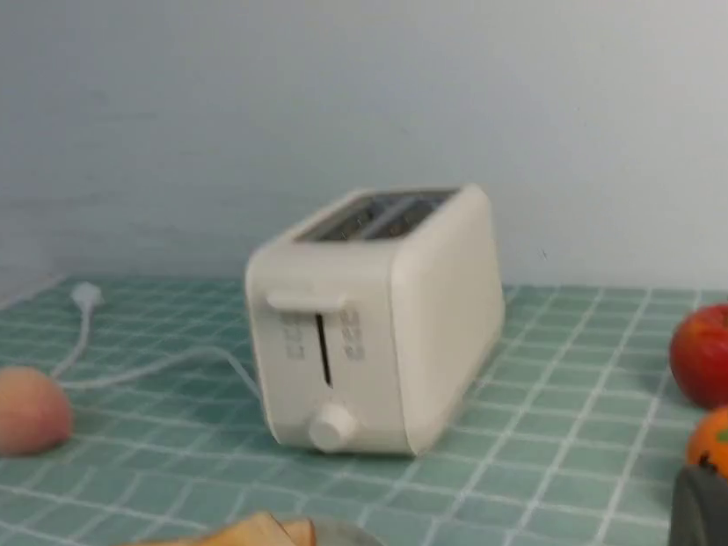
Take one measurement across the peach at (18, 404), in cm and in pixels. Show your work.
Physical size ~ 6.9 cm
Endpoints: (18, 367), (18, 455)
Size in pixels = 455 - 367 = 88 px
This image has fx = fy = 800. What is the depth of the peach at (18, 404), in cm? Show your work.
Distance = focal length * physical size / size in pixels = 800 * 6.9 / 88 = 62.7 cm
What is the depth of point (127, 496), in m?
0.584
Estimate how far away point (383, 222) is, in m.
0.589
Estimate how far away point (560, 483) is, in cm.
55.4
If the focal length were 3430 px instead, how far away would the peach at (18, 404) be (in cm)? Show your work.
Distance = focal length * physical size / size in pixels = 3430 * 6.9 / 88 = 268.9 cm
